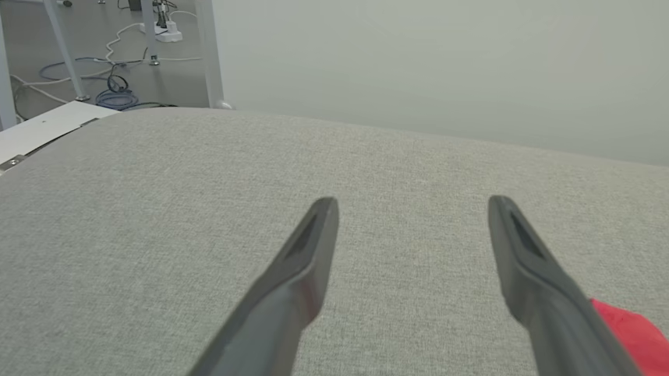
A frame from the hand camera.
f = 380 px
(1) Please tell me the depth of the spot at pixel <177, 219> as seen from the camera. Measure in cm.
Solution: Close to 30.1 centimetres.
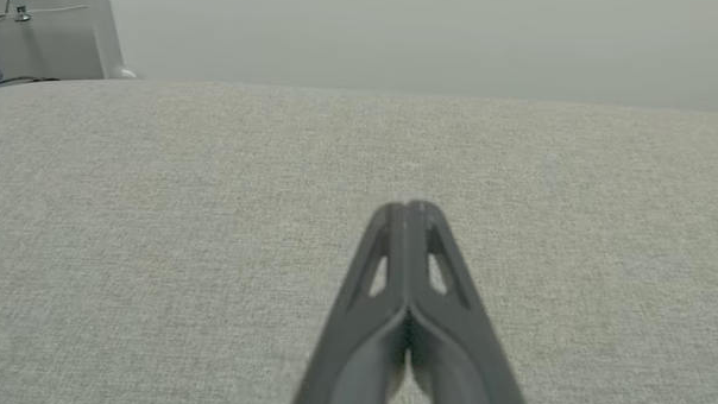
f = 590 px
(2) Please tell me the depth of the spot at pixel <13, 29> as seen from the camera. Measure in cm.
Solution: Close to 147.2 centimetres.
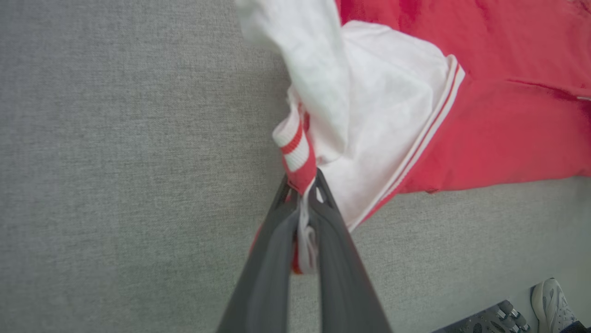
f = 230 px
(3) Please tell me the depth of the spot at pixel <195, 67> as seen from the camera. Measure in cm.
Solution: Close to 13.3 centimetres.
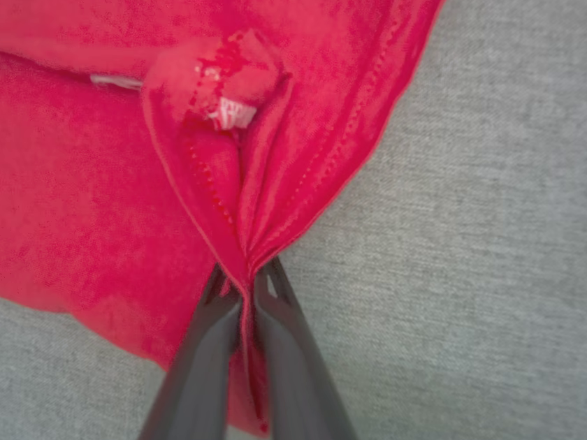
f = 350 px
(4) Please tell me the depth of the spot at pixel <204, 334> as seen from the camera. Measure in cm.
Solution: Close to 7.0 centimetres.
